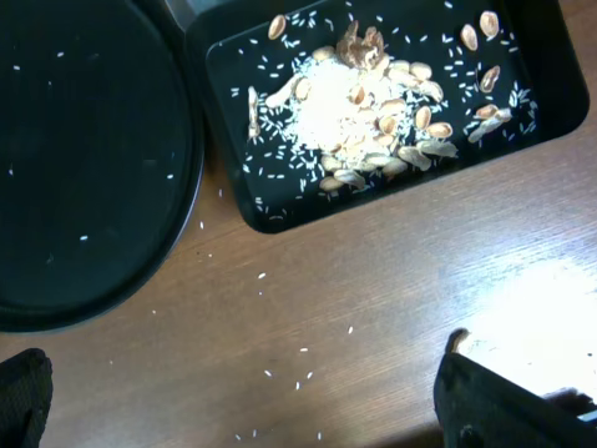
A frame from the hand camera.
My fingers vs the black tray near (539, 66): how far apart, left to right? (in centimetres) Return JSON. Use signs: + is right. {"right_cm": 23.6}
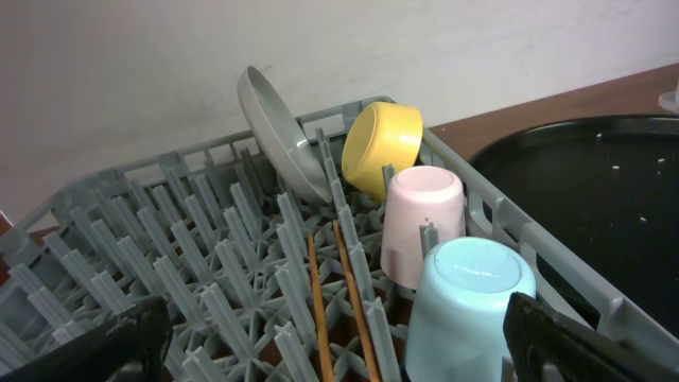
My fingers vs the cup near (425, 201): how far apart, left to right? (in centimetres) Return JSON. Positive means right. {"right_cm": 6.3}
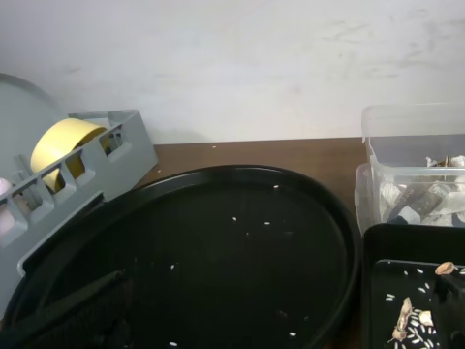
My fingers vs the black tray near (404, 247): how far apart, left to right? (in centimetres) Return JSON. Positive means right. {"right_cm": 12.4}
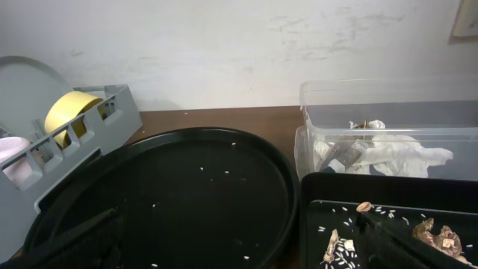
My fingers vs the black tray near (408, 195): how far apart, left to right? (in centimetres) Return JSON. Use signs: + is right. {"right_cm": 20.8}
